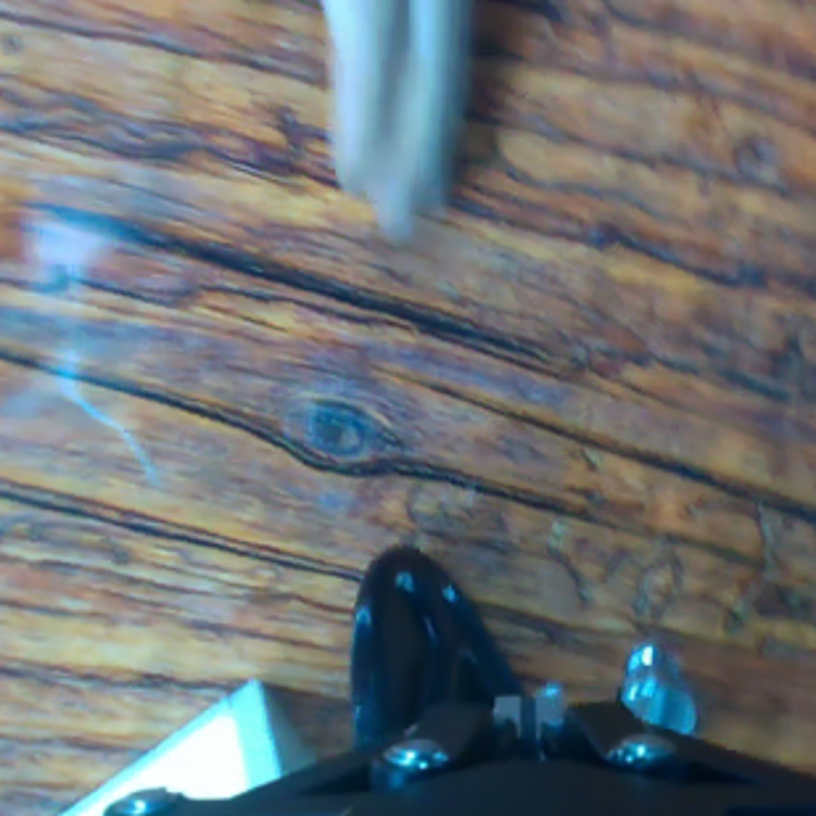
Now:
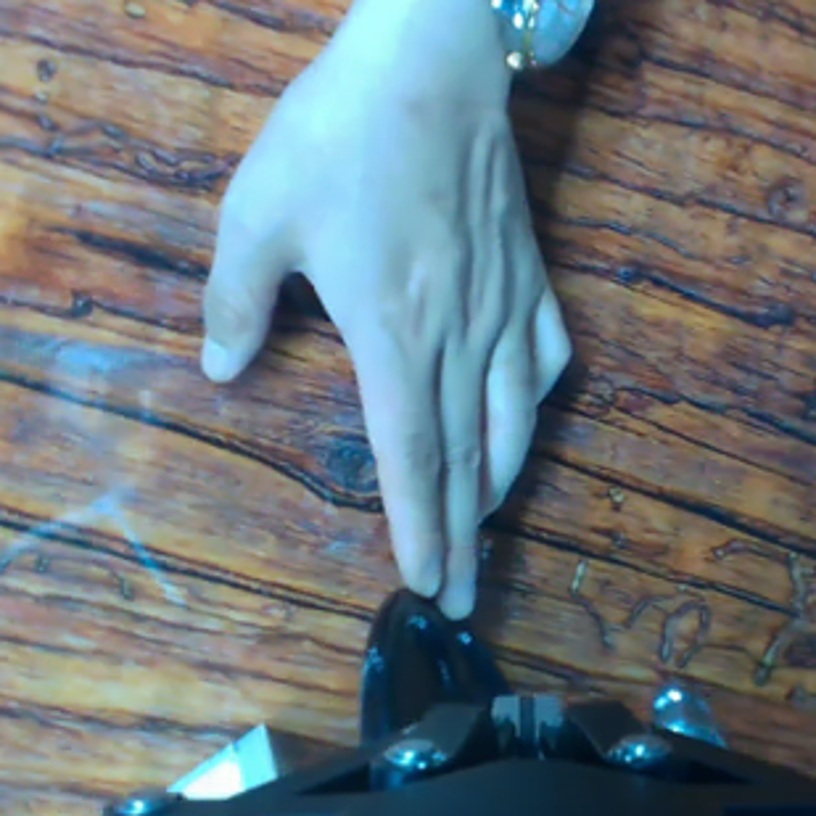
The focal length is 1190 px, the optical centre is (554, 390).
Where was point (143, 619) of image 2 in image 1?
[137, 582]
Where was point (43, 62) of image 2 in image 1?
[6, 35]
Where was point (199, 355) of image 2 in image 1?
[178, 326]
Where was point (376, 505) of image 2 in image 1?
[358, 470]
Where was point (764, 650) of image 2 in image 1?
[735, 601]
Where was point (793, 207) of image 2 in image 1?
[762, 165]
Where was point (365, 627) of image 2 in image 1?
[352, 586]
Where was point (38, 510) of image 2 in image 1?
[30, 481]
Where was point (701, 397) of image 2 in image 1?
[673, 358]
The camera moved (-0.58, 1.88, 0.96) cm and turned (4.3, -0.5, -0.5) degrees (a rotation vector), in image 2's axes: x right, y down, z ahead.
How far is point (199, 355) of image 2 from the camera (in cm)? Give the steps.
Same point in image 1: (178, 326)
Lens distortion: small
Corrected for the turn = (178, 326) rotated by (-4.3, 0.5, 0.5) degrees = (190, 412)
Shift in y = 412 - 355 = 57 px
Pixels from centre = 412 - 390 = 22 px
Depth = (focal length × move down - pixels from centre × move ahead) / shift = (1190 × 1.88 - 22 × 0.96) / 57 = (2237.2 - 21.12) / 57 = 2216.08 / 57 = 38.9 cm
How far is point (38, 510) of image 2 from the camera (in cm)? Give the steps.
Same point in image 1: (30, 481)
Lens distortion: small
Corrected for the turn = (30, 481) rotated by (-4.3, 0.5, 0.5) degrees = (37, 566)
Shift in y = 566 - 510 = 56 px
Pixels from centre = 566 - 390 = 176 px
Depth = (focal length × move down - pixels from centre × move ahead) / shift = (1190 × 1.88 - 176 × 0.96) / 56 = (2237.2 - 168.96) / 56 = 2068.24 / 56 = 36.9 cm
